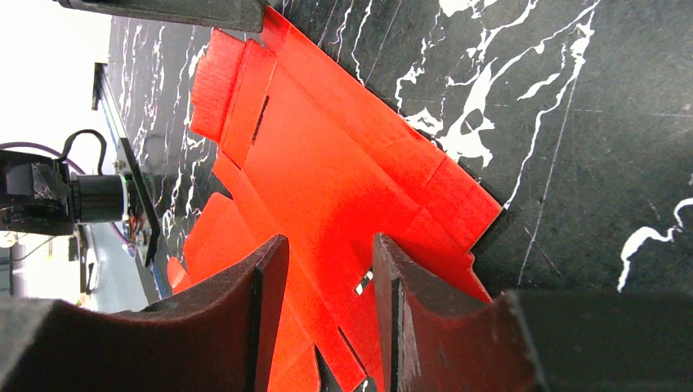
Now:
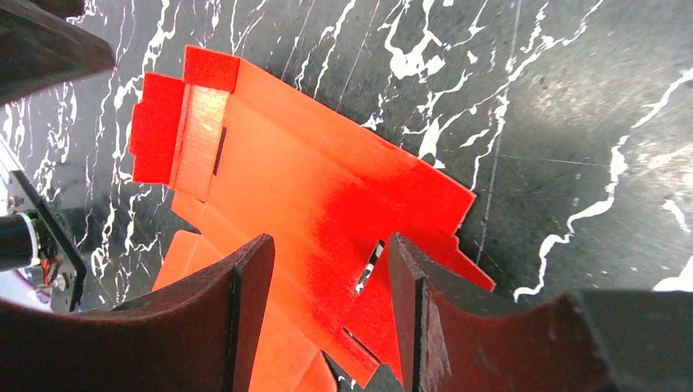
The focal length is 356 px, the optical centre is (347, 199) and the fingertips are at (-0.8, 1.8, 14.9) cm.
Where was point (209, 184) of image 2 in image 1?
[247, 151]
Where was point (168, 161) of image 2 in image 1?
[217, 122]
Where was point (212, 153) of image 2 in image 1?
[252, 120]
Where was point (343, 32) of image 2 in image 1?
out of view
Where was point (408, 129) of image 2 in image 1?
[453, 80]
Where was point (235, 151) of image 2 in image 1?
[272, 122]
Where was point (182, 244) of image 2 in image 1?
[215, 206]
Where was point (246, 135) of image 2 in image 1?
[283, 107]
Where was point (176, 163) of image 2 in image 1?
[223, 126]
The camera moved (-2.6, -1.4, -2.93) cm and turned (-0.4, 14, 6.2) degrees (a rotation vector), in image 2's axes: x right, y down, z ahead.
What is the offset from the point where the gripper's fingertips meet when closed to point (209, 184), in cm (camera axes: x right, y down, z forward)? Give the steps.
Match in image 1: (247, 151)
Lens distortion: small
Without the rotation = (247, 151) rotated by (0.4, -14, -6.2) degrees = (138, 160)
Disparity in x = 138 - 209 = -71 px
Pixels from centre = 138 - 347 = -209 px
Depth = (focal length * move right - pixels from centre * move ahead) / disparity = (356 * (-2.6) - (-209) * (-2.93)) / (-71) = (-925.6 - 612.37) / (-71) = -1537.97 / (-71) = 21.7 cm
Right of the camera = (x - centre x) * depth / focal length = (209 - 347) * 21.7 / 356 = -8.4 cm
Down from the camera = (y - centre y) * depth / focal length = (184 - 199) * 21.7 / 356 = -0.9 cm
From the fingertips = (right, down, depth) - fingertips = (-8.4, -0.9, 21.7) - (-0.8, 1.8, 14.9) = (-7.6, -2.7, 6.8) cm
Is that point where the fingertips would close? no
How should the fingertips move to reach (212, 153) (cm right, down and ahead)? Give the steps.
Match in image 1: (252, 120)
Lens distortion: small
Without the rotation = (252, 120) rotated by (0.4, -14, -6.2) degrees = (141, 126)
Disparity in x = 141 - 212 = -71 px
Pixels from centre = 141 - 347 = -206 px
Depth = (focal length * move right - pixels from centre * move ahead) / disparity = (356 * (-2.6) - (-206) * (-2.93)) / (-71) = (-925.6 - 603.58) / (-71) = -1529.18 / (-71) = 21.5 cm
Right of the camera = (x - centre x) * depth / focal length = (212 - 347) * 21.5 / 356 = -8.2 cm
Down from the camera = (y - centre y) * depth / focal length = (153 - 199) * 21.5 / 356 = -2.8 cm
From the fingertips = (right, down, depth) - fingertips = (-8.2, -2.8, 21.5) - (-0.8, 1.8, 14.9) = (-7.4, -4.6, 6.6) cm
Is that point where the fingertips would close? no
